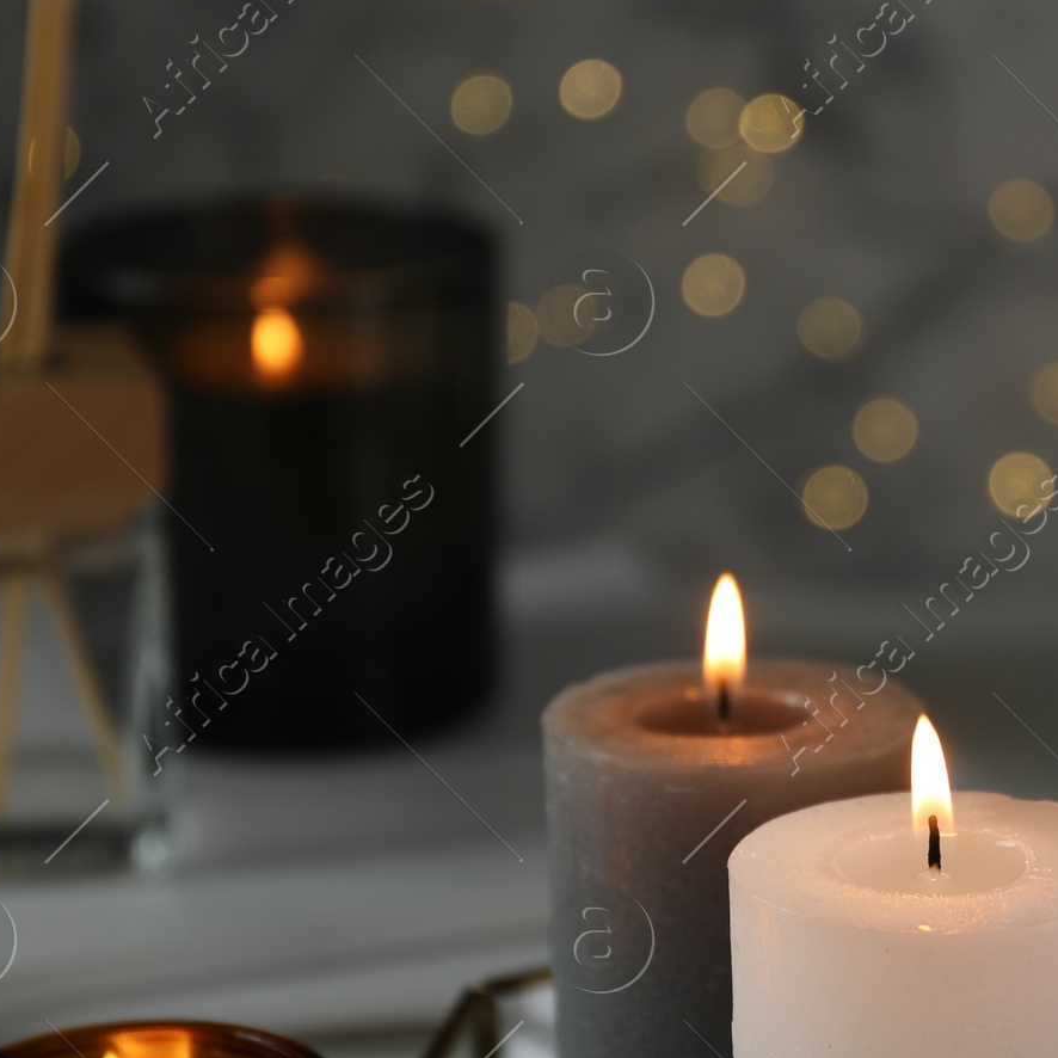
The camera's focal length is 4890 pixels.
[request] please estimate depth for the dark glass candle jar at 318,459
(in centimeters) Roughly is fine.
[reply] 119 cm
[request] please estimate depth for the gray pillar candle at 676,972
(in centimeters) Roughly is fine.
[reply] 83 cm
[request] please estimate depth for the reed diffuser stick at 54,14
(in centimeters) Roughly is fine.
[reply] 111 cm
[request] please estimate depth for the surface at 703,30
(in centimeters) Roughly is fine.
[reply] 135 cm
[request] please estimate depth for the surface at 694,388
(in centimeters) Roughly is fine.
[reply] 139 cm
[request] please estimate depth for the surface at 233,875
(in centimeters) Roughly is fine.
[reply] 113 cm
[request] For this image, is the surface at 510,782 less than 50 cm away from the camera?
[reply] No
